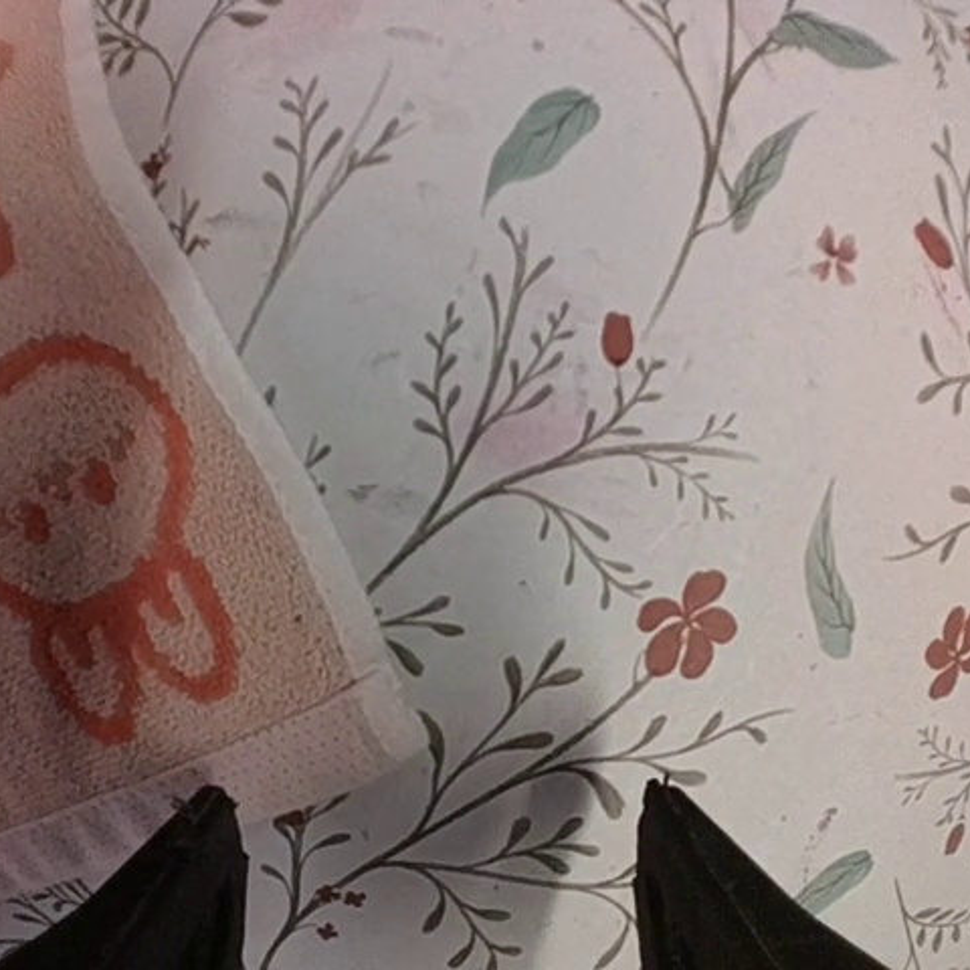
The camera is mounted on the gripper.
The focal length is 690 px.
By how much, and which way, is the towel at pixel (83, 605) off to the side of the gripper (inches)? Close to 2.3 inches to the left.
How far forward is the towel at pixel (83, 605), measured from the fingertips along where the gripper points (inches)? 0.9 inches ahead.
